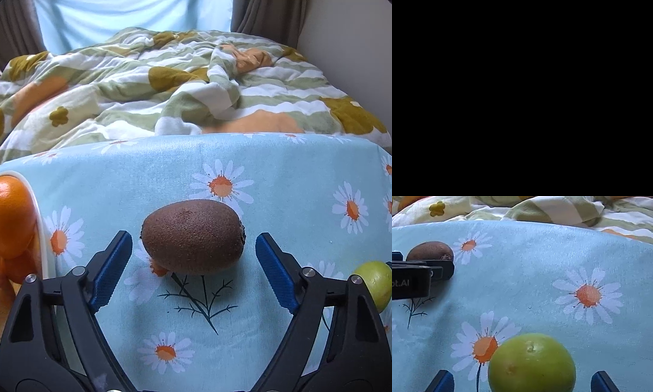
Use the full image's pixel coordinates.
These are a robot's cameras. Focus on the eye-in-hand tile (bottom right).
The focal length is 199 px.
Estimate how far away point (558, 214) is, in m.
0.420
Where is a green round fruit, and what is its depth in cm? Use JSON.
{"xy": [532, 375], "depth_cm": 9.5}
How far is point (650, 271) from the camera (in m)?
0.165
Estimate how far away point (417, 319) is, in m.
0.181
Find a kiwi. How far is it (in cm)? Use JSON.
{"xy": [430, 251], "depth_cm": 17.6}
